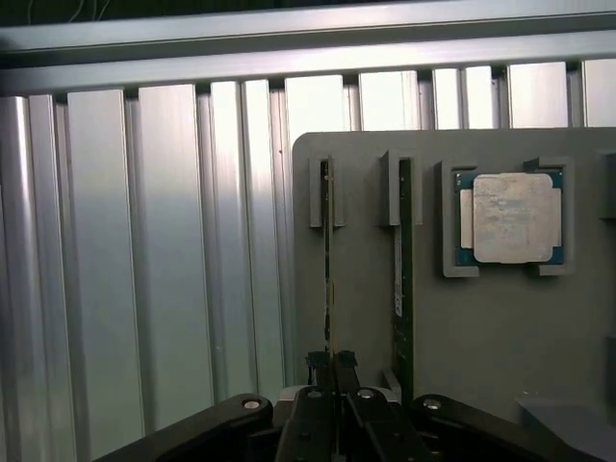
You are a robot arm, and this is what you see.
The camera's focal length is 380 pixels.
How far is point (x=198, y=400) from the square silver processor chip at (x=510, y=217) in mm? No need to be exact. Number only.
Answer: 188
Based on this photo, what's the distance between point (x=482, y=297) and point (x=476, y=236) in mm? No need to be exact. Number only.
Answer: 36
What's the z-distance of the square silver processor chip at (x=510, y=217) from the camera in mm? No need to be exact. Number only.
Answer: 180
please estimate depth for point (x=68, y=346)
[mm] No need to be exact. Number only.
Answer: 208
From this vantage point, how far off is the holder tray at (x=481, y=326) in mm? No need to be exact. Number only.
Answer: 195
